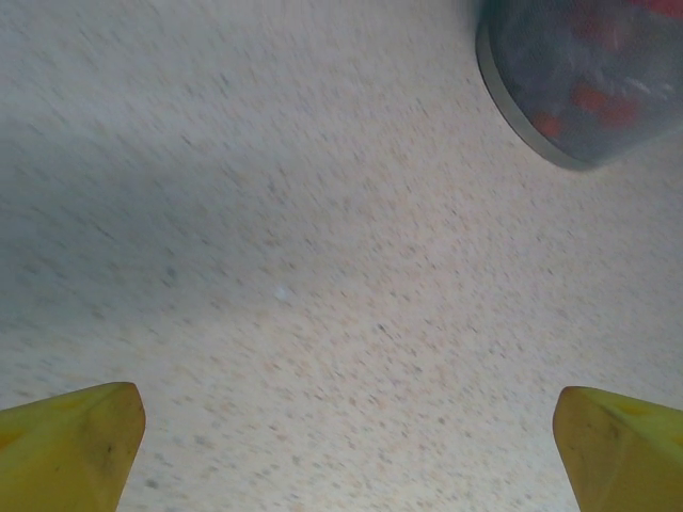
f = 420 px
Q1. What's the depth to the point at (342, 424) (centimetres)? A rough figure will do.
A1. 25 centimetres.

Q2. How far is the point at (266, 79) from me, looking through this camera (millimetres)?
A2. 298 millimetres.

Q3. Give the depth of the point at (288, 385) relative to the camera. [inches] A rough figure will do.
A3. 9 inches.

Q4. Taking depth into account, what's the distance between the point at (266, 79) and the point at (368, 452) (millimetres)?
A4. 260 millimetres.

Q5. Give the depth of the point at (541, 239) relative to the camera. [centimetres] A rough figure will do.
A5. 38 centimetres.

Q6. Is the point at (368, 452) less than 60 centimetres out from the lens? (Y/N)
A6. Y.

